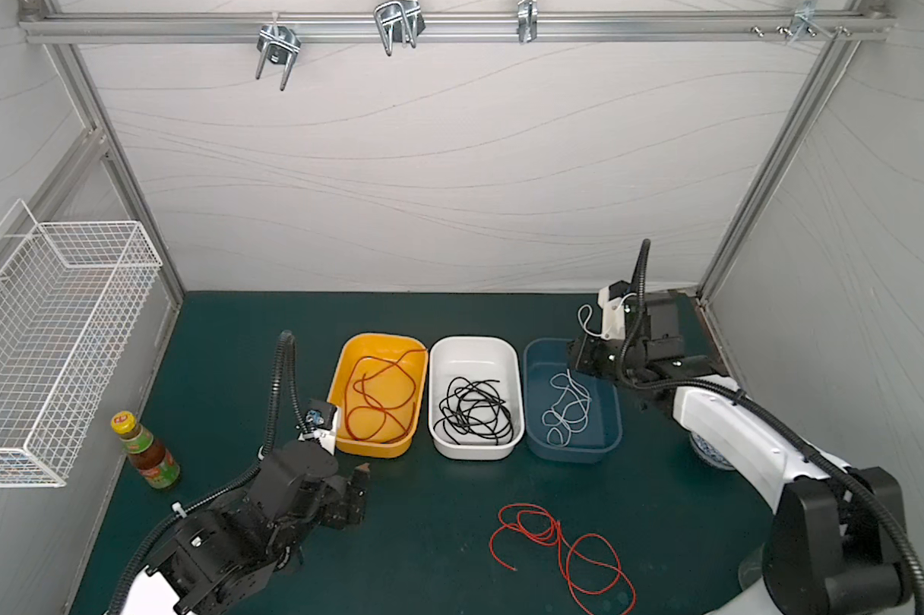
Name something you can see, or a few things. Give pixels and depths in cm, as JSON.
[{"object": "tangled cable bundle", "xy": [589, 566], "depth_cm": 85.8}, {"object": "sauce bottle yellow cap", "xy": [149, 456], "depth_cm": 85.3}, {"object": "horizontal metal rail", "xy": [33, 27], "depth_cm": 78.6}, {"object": "white wire basket", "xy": [7, 380], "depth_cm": 69.3}, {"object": "small metal bracket", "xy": [528, 23], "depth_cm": 80.1}, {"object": "right metal hook bracket", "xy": [805, 17], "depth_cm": 78.2}]
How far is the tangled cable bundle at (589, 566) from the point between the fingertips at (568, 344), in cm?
34.9
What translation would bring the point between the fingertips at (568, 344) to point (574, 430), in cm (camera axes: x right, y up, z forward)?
3.5, -15.7, 9.0
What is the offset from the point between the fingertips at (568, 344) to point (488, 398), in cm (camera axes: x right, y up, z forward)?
-11.6, -10.4, 14.2
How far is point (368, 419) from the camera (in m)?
1.019
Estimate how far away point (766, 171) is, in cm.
102.7
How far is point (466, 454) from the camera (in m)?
0.980
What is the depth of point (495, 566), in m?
0.862
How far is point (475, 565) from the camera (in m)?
0.866
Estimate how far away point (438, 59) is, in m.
0.872
